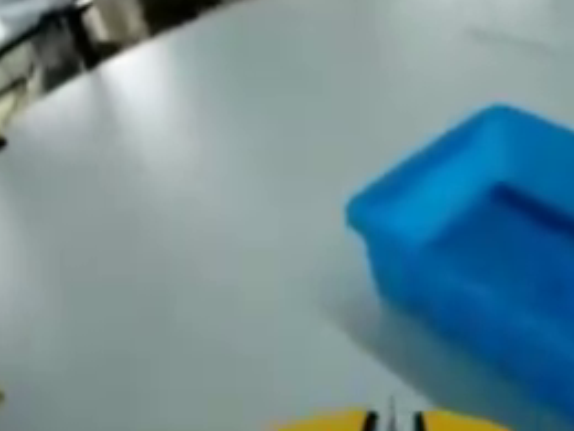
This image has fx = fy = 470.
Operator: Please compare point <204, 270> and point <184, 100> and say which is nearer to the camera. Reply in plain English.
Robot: Checking point <204, 270> against point <184, 100>, the one with less depth is point <204, 270>.
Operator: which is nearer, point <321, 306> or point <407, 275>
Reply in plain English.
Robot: Comparing point <321, 306> with point <407, 275>, the nearer to the camera is point <407, 275>.
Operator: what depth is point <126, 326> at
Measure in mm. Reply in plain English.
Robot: The camera depth at point <126, 326> is 265 millimetres.
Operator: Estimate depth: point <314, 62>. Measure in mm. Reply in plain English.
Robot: From the viewpoint of this photo, point <314, 62> is 486 millimetres away.
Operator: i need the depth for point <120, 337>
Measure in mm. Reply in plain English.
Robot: The camera sees point <120, 337> at a depth of 259 millimetres.
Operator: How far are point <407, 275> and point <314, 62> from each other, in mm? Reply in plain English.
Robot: Straight-line distance, point <407, 275> to point <314, 62>: 341 millimetres.
